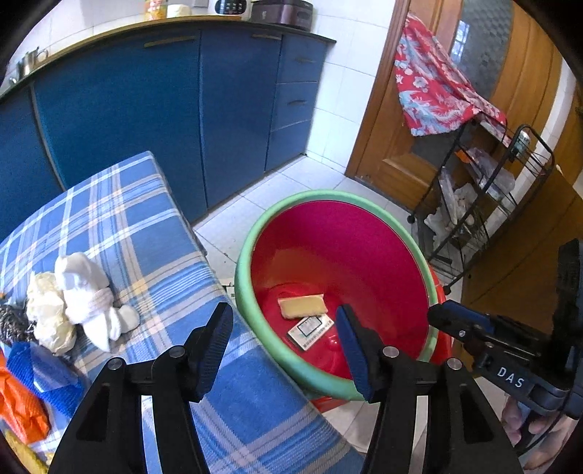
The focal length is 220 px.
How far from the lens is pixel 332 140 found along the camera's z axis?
3.937ft

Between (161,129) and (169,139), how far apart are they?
4.7cm

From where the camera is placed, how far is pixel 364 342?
0.269ft

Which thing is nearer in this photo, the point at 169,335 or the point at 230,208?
the point at 169,335

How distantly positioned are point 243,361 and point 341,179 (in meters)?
1.273

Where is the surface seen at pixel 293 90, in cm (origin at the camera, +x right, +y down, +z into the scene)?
(3.3, -74.0, 86.1)

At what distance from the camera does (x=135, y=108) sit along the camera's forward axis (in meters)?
0.389

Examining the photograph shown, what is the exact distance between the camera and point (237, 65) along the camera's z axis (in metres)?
0.547

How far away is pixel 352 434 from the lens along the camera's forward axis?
491 millimetres

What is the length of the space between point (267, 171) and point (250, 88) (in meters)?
0.499

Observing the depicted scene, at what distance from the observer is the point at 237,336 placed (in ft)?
0.489

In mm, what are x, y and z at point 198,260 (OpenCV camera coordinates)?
(-76, 9, 184)

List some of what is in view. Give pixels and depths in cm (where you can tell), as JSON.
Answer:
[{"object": "wooden door", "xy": [386, 127], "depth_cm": 95.6}, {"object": "black wire cart", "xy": [485, 204]}, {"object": "yellow sponge", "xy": [301, 306], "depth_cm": 43.0}, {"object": "small white-and-teal box", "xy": [310, 327], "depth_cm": 41.1}, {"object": "blue plaid tablecloth", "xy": [146, 218], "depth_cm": 20.2}]

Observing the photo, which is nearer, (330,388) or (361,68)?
(330,388)

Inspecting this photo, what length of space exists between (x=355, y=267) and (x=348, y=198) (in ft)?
0.431

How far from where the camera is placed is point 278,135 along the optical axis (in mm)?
1006

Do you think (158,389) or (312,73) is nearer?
(158,389)

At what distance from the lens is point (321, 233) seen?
1.080 ft
